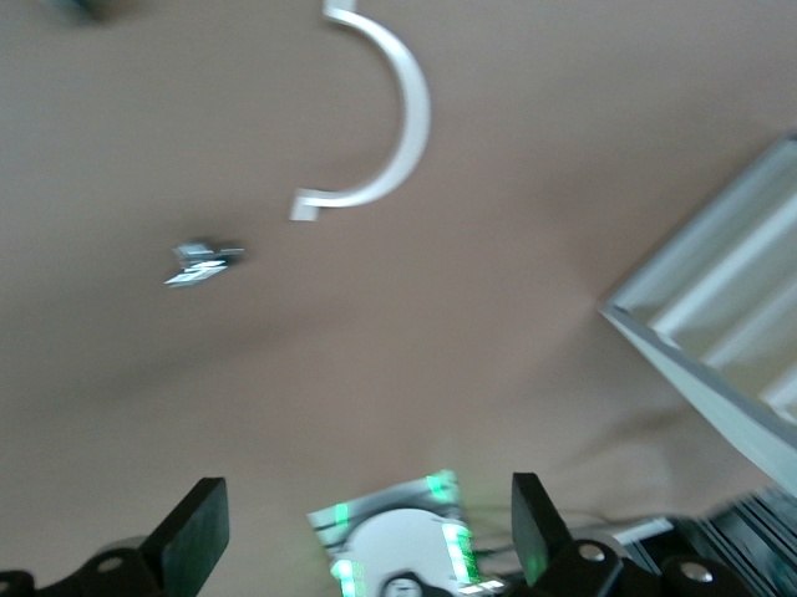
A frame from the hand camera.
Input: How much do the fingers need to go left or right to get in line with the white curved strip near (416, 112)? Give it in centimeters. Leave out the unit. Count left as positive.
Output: -2.2
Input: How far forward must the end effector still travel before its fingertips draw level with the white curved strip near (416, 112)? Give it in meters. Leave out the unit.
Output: 0.287
